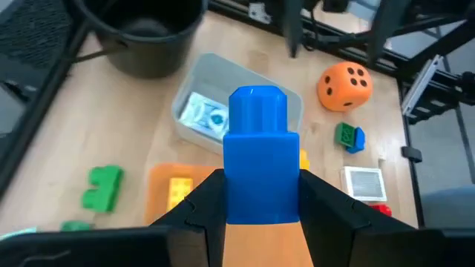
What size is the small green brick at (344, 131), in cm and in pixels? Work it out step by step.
Real size ~ 4.8 cm
Edge pixels: (344, 145), (345, 123)
Size in pixels = sqrt((345 - 344)**2 + (145 - 123)**2) = 22 px
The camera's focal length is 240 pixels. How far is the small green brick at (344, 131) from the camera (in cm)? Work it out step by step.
Depth = focal length * real size / size in pixels = 240 * 4.8 / 22 = 52.4 cm
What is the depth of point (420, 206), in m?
0.52
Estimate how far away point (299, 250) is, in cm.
40.5
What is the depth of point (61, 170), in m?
0.34
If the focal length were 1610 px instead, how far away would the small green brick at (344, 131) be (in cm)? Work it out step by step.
Depth = focal length * real size / size in pixels = 1610 * 4.8 / 22 = 351.3 cm
